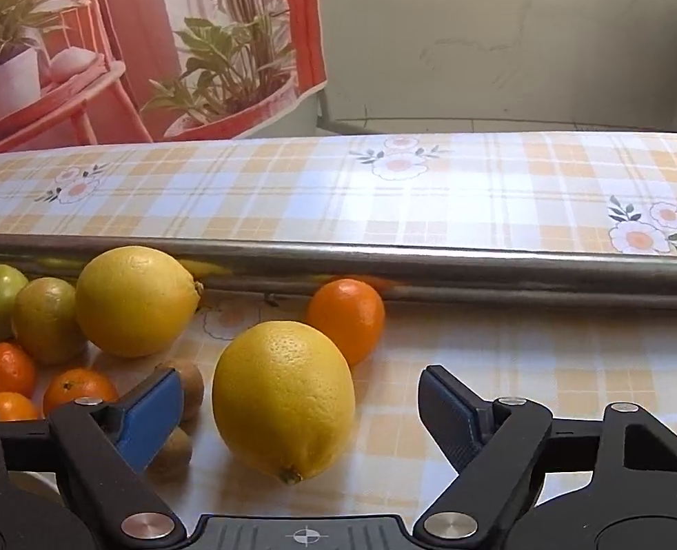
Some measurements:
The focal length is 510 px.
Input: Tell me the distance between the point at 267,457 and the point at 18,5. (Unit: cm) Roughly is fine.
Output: 78 cm
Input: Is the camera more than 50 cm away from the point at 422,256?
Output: No
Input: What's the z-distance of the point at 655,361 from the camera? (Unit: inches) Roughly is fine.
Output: 8 in
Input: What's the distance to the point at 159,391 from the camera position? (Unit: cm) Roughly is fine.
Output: 12 cm
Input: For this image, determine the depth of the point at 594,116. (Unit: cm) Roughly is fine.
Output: 125 cm
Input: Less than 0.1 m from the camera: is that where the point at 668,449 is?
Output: Yes
